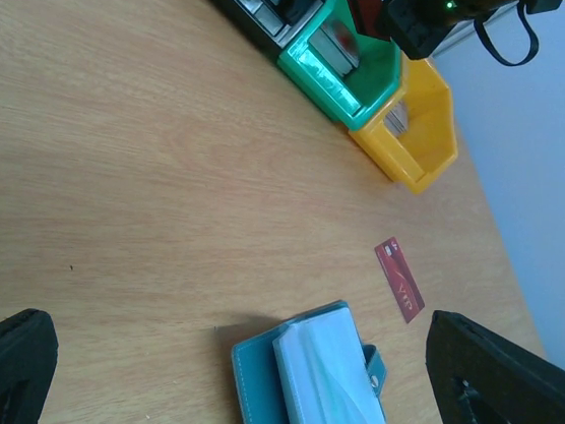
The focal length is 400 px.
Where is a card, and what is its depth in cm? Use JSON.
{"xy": [407, 295], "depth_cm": 43.5}
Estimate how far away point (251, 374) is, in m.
0.249
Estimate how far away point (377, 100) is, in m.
0.428
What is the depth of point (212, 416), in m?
0.245
